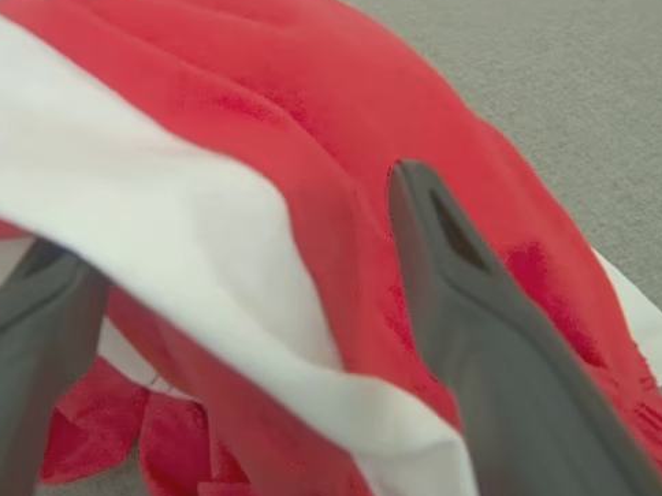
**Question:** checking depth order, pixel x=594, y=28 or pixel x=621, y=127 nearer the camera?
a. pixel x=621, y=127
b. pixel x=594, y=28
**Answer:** a

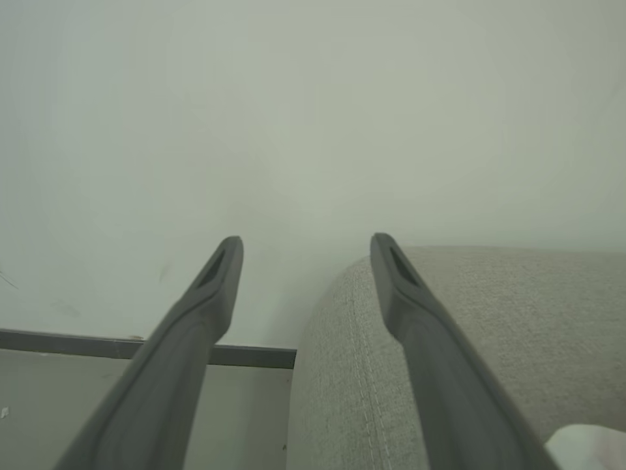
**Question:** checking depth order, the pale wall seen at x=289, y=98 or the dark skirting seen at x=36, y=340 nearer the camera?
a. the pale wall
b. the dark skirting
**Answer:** a

